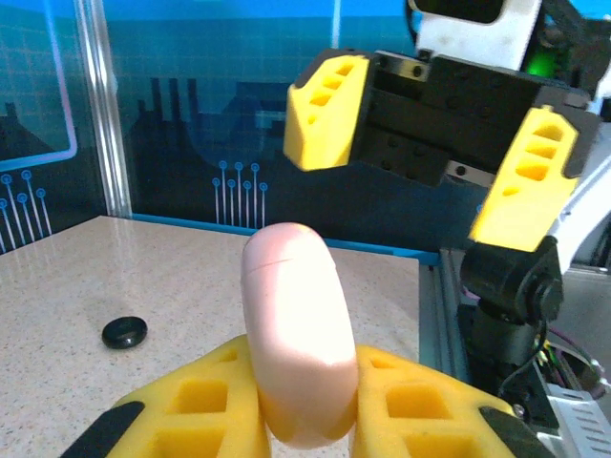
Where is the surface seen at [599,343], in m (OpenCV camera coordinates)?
(0.368, 0.145, 0.461)

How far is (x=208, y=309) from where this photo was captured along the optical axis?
50.5 cm

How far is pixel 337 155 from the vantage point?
0.626 feet

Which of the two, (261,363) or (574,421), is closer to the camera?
(261,363)

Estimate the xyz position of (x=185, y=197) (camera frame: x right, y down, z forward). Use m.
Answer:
(-0.272, -0.072, 0.844)

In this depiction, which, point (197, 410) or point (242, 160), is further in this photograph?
point (242, 160)

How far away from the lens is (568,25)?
248mm

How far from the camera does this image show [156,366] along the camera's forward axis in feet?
1.306

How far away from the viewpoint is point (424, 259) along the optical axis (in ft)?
2.346

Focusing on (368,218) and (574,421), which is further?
(368,218)

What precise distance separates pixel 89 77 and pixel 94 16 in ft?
0.386

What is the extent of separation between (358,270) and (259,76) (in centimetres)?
41.1

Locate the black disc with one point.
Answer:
(124, 331)

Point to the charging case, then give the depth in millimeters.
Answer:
(297, 343), 63 millimeters

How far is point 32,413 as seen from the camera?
33.7 centimetres

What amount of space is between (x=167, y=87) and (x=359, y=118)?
0.690 m

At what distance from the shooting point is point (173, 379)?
6.9 cm

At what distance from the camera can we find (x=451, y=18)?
0.589 feet

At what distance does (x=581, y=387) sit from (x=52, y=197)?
2.931 ft
